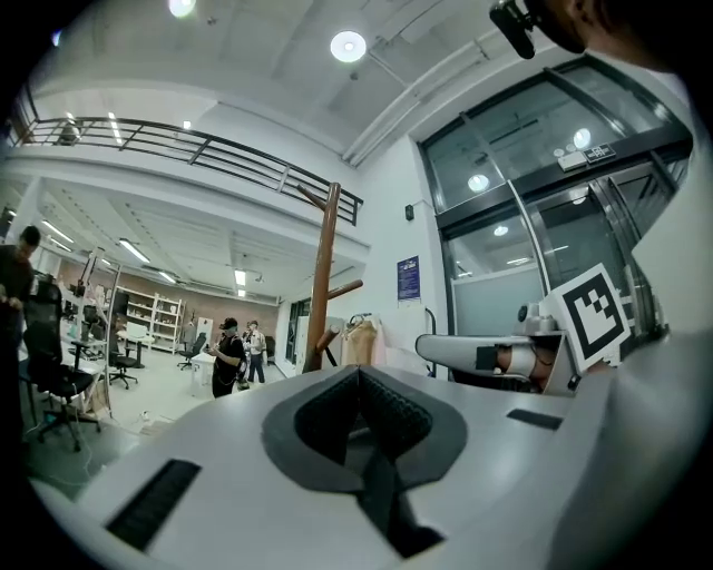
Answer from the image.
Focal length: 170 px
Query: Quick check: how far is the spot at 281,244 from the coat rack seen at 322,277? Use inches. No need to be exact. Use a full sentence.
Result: Measured point to point, the spot at 281,244 and the coat rack seen at 322,277 are 74in apart.
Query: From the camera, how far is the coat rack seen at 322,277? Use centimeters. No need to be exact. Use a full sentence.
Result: The z-distance from the camera to the coat rack seen at 322,277 is 36cm.
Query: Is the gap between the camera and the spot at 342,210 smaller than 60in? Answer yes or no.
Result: No.
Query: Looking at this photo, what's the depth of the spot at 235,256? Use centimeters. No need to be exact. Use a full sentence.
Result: Relative to the camera, the spot at 235,256 sits at a depth of 274cm.
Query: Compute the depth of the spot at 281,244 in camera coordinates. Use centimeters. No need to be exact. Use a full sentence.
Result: The distance between the lens and the spot at 281,244 is 195cm.
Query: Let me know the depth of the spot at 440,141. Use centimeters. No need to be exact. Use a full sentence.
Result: Relative to the camera, the spot at 440,141 sits at a depth of 206cm.
